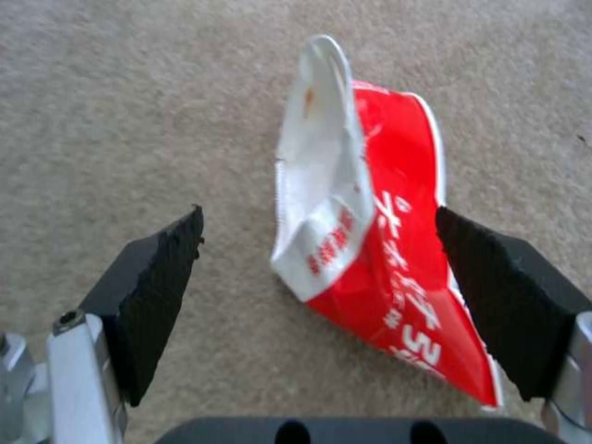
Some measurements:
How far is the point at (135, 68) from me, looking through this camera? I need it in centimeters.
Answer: Approx. 23 cm.
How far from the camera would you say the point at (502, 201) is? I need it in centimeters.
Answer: Approx. 21 cm.
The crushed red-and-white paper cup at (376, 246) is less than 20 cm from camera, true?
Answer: Yes.
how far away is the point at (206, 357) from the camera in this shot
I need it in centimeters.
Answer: Approx. 15 cm.
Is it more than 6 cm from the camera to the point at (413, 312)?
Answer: Yes.
